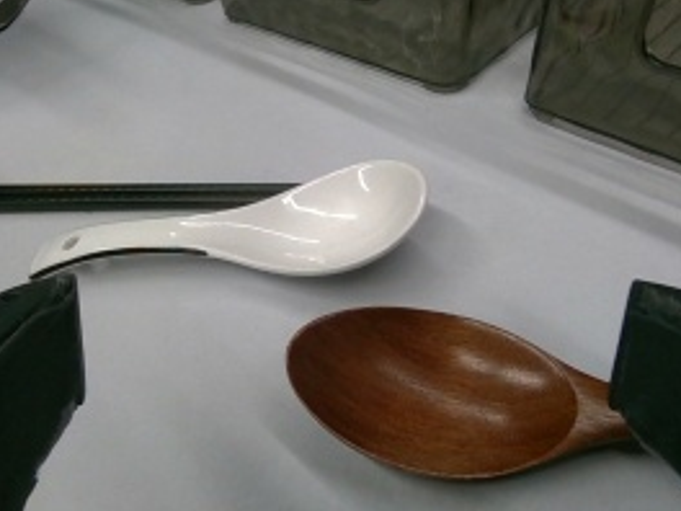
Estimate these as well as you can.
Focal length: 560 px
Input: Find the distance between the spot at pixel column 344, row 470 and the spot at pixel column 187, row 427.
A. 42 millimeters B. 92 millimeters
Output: A
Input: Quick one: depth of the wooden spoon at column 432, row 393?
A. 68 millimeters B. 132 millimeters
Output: B
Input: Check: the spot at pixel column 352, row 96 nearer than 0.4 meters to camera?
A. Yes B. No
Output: A
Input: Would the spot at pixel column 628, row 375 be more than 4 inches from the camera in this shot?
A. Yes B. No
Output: B
